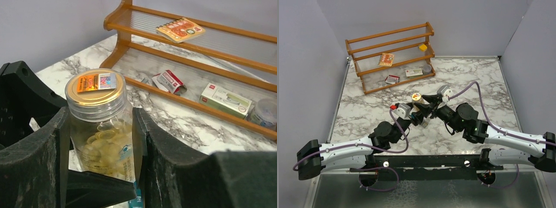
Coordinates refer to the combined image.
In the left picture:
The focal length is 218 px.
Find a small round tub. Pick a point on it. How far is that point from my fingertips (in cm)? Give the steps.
Where the fingertips would meet: at (103, 111), depth ≈ 14.9 cm
Small round tub: at (266, 111), depth ≈ 49.0 cm
Ahead = object depth − fingertip depth = 49.0 − 14.9 = 34.1 cm
Right of the fingertips ≈ 35.8 cm
Down from the fingertips ≈ 4.3 cm
Straight-line distance = √(ahead² + right² + down²) = √(34.1² + 35.8² + 4.3²) = 49.6 cm
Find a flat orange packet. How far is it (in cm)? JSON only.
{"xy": [181, 29], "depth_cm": 53.7}
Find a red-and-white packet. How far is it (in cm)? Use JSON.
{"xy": [170, 80], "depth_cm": 58.9}
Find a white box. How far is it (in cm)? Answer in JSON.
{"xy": [224, 99], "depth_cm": 53.7}
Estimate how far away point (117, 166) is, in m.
0.145
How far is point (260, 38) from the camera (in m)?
0.520
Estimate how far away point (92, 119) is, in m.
0.132
